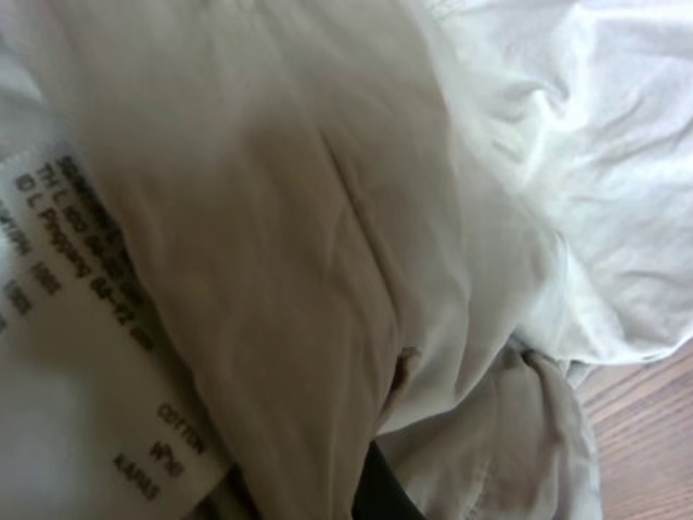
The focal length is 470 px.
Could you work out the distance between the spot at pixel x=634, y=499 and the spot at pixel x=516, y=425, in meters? 0.144
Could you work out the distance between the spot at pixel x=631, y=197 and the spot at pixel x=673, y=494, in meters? 0.232
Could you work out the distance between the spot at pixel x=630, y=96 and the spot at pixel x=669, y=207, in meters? 0.070
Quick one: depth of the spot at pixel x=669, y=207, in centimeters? 29.0
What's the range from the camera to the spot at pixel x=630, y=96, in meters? 0.278
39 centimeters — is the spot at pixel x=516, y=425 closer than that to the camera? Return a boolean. True
